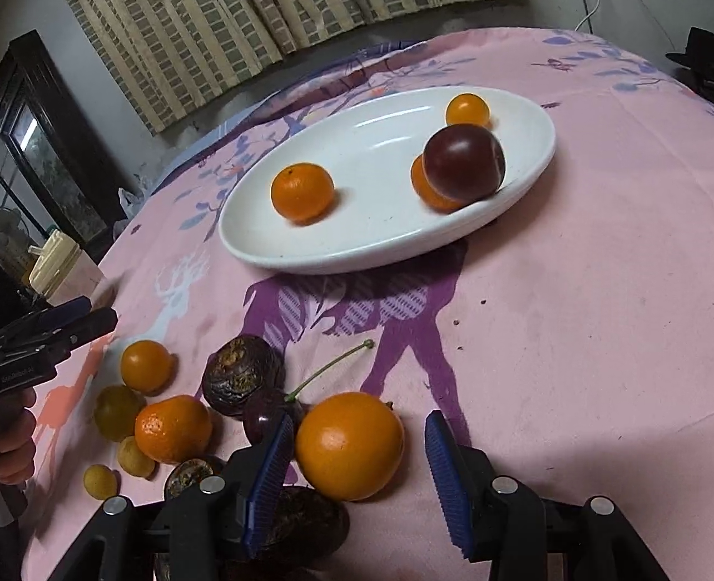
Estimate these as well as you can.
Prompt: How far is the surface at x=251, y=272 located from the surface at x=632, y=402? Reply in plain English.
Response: The distance is about 233 mm.

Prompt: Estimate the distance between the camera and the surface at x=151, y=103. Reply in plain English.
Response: Approximately 1047 mm.

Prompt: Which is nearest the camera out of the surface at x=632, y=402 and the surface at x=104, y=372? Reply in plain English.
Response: That would be the surface at x=632, y=402.

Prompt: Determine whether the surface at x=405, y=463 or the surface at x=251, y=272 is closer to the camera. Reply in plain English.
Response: The surface at x=405, y=463 is closer.

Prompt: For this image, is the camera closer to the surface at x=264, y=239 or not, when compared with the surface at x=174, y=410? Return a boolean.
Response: false

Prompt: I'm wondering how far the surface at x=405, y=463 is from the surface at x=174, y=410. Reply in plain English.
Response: They're about 109 mm apart.

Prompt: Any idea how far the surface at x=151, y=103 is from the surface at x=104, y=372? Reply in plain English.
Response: Looks like 1298 mm.

